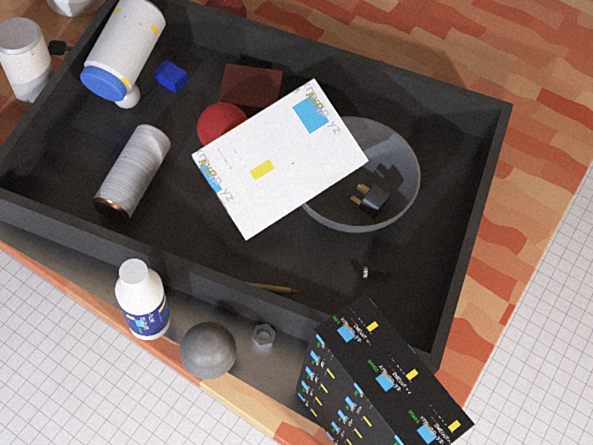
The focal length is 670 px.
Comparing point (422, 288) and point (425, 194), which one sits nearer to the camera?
point (422, 288)

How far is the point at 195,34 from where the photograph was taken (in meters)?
1.030

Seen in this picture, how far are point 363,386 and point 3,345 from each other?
1.215 meters

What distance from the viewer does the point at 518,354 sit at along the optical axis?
163.2 cm

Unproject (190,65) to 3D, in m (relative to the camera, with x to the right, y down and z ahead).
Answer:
(-0.163, -0.240, 1.024)

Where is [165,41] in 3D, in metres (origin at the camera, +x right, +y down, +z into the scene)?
(-0.205, -0.284, 1.044)

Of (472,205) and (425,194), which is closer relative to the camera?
(472,205)

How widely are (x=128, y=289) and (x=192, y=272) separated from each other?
0.309 ft

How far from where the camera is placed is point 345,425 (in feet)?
2.273

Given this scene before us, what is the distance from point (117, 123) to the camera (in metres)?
0.964

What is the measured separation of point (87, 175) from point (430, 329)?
0.501 m

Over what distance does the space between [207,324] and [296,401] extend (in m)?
0.141

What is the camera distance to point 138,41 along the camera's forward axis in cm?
90.3

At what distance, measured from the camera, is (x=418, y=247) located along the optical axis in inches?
35.58

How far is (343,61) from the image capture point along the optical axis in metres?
0.966

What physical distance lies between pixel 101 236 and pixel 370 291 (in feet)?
1.126

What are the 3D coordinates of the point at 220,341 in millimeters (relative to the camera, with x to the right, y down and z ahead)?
(-86, 135, 758)

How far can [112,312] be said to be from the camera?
2.731ft

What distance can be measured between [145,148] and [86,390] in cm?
83.5

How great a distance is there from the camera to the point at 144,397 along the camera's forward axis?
1511 millimetres
